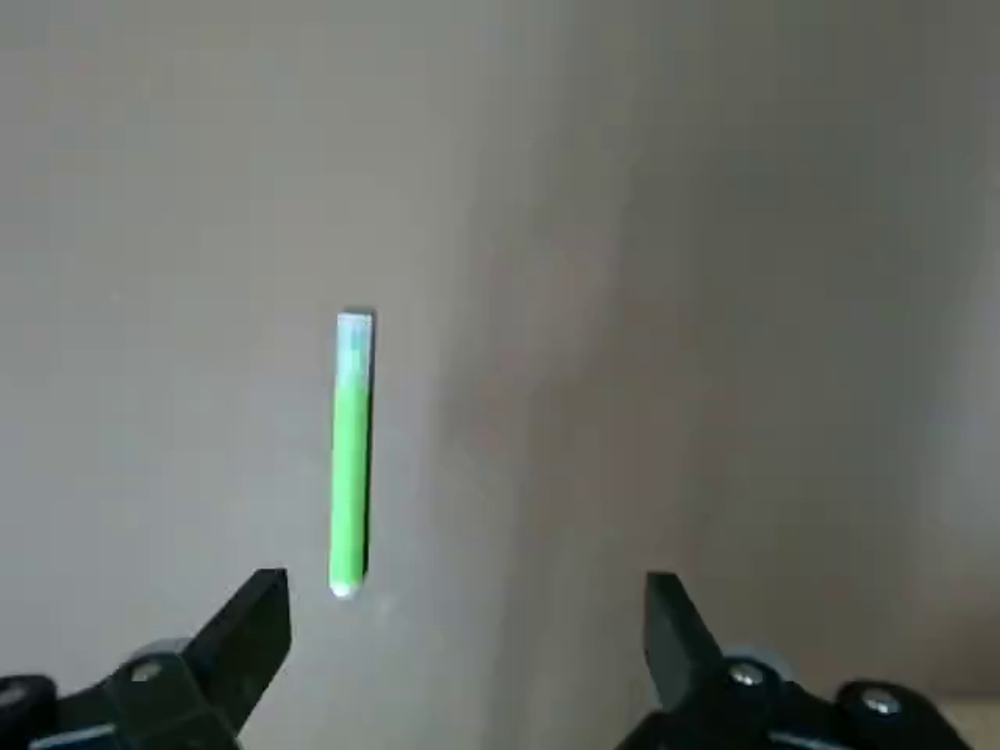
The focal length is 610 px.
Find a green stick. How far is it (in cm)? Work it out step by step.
Location: (352, 453)
Edges: (346, 599), (356, 311)
Size in the image = √((356 − 346)² + (599 − 311)²) = 288 px
Physical size ≈ 13.6 cm
Depth = focal length × physical size ÷ size in the image = 610 × 13.6 ÷ 288 = 28.8 cm
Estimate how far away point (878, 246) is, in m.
0.268
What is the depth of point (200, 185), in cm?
27.2
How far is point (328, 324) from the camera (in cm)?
27.7
